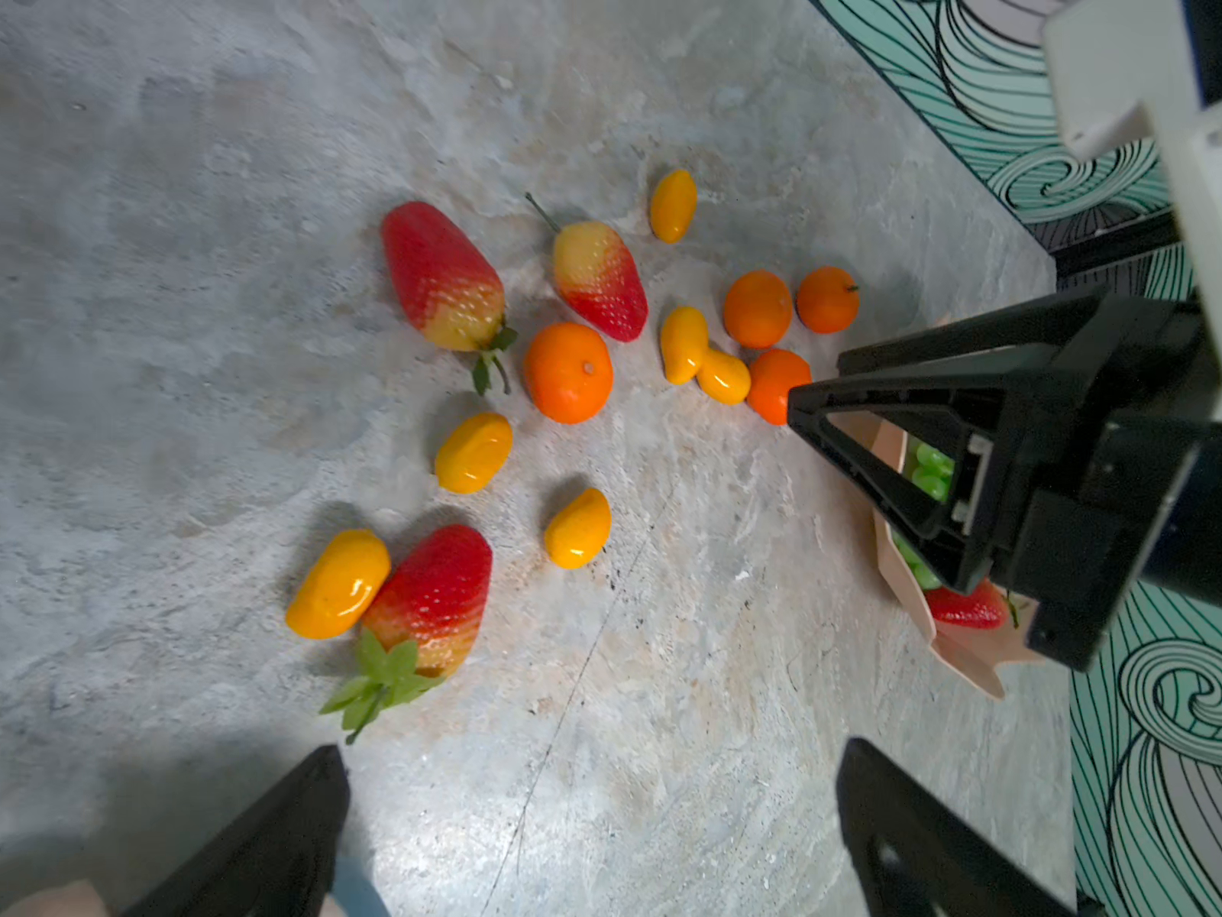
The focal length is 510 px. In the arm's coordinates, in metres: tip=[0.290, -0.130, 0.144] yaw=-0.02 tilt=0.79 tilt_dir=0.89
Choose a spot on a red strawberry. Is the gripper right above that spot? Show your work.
Red strawberry: pixel (419, 622)
Going straight down, the gripper lands at: (439, 653)
Gap right in the picture ~ -0.008 m
Gap up in the picture ~ 0.011 m
Picture right, in the arm's axes = (cos(yaw), sin(yaw)) = (cos(-0.02), sin(-0.02)) = (1.000, -0.020)
Picture up, in the arm's axes = (-sin(yaw), cos(yaw)) = (0.020, 1.000)
Move = gap right * picture right + gap up * picture up = -0.008 * (1.000, -0.020) + 0.011 * (0.020, 1.000) = (-0.008, 0.011) m
Target = tip + move = (0.290, -0.130) + (-0.008, 0.011) = (0.282, -0.119) m
Length of the move = sqrt((-0.008)**2 + 0.011**2) = 0.014 m
Lined up (within 0.02 m)? 0.014 < 0.02, so yes
